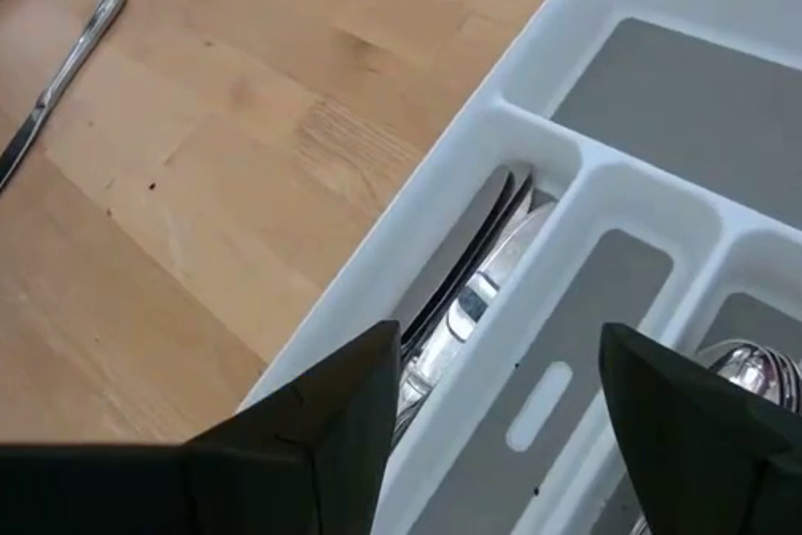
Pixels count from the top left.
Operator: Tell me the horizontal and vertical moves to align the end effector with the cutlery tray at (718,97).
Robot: Right: 0.121m and up: 0.038m.
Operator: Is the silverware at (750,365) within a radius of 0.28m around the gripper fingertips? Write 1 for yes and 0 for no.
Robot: 1
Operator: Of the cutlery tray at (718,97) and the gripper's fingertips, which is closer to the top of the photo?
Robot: The cutlery tray at (718,97).
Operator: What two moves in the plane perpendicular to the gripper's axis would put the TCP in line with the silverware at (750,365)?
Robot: Right: 0.091m and down: 0.042m.
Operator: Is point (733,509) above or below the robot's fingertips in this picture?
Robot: Below.
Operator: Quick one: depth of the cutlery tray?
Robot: Roughly 0.256m.
